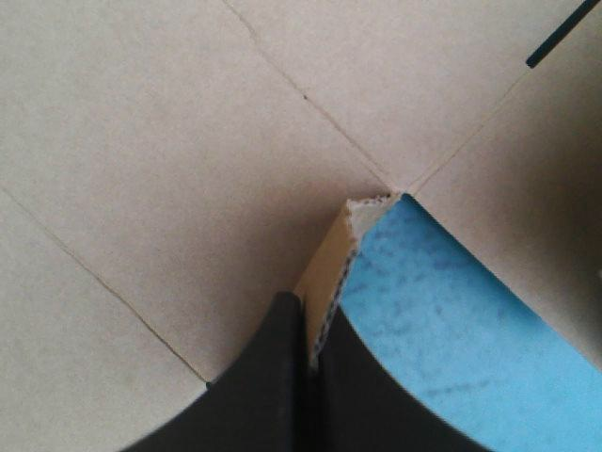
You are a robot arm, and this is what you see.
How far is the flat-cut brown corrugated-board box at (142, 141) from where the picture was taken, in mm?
161 millimetres
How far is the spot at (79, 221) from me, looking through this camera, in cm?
16.2 centimetres
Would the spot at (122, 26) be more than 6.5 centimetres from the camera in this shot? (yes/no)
yes
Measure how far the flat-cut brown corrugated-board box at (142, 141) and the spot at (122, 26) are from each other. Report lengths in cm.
3.8 centimetres
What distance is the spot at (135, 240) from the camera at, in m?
0.164 metres
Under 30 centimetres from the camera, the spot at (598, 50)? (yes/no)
yes
